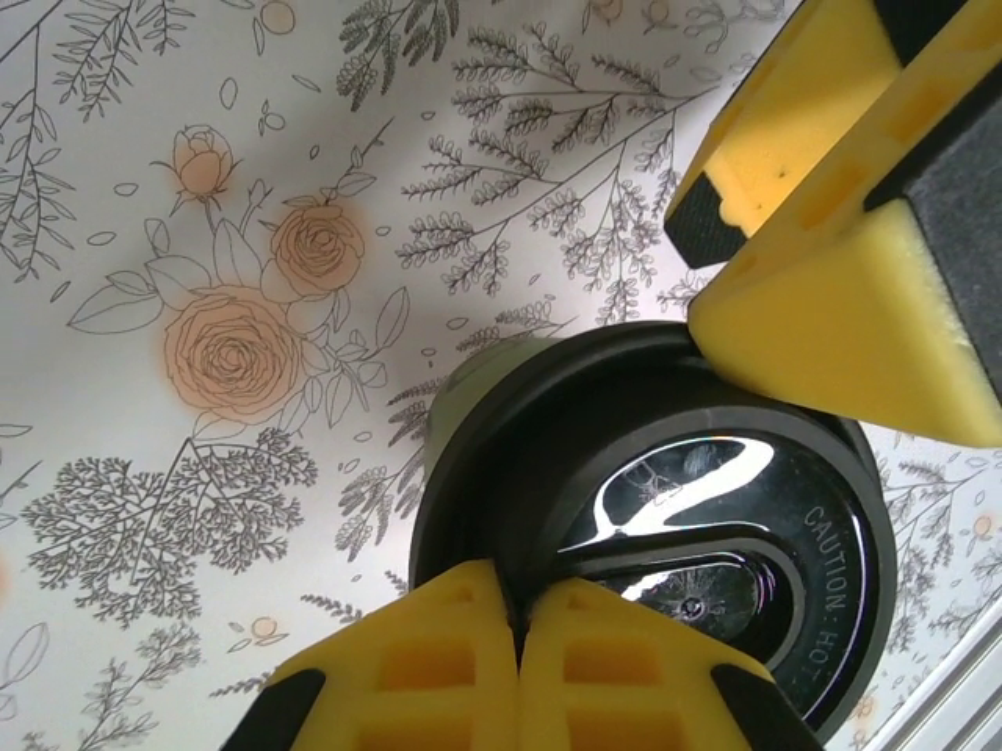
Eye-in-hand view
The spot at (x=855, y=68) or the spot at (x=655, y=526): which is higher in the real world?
the spot at (x=655, y=526)
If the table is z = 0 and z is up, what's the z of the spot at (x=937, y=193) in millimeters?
147 millimeters
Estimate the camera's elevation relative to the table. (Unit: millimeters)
198 millimeters
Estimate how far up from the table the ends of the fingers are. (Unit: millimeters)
114 millimeters
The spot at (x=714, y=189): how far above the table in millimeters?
67 millimeters
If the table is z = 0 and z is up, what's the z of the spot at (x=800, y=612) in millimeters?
118 millimeters
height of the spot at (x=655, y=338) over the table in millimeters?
111 millimeters
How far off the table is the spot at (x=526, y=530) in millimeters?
121 millimeters
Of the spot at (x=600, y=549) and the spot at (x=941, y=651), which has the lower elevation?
the spot at (x=941, y=651)
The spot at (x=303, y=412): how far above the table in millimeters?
0 millimeters
